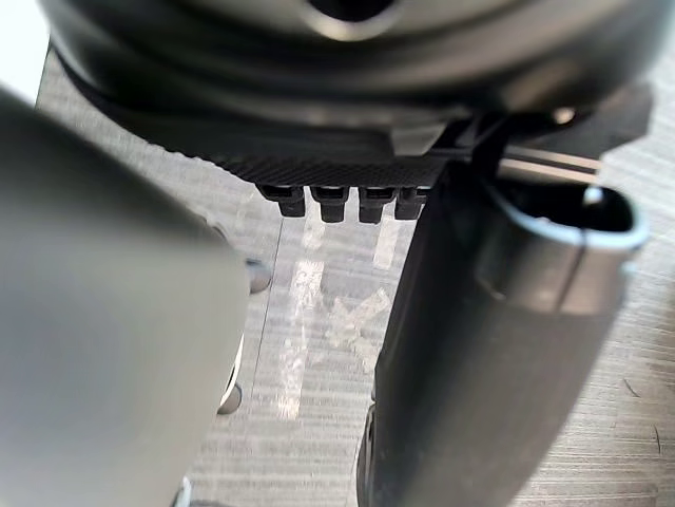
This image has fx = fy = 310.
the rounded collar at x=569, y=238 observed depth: 0.042 m.
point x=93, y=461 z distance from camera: 0.134 m.
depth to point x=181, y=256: 0.168 m.
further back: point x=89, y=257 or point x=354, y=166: Point x=89, y=257.
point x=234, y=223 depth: 0.559 m.
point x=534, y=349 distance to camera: 0.048 m.
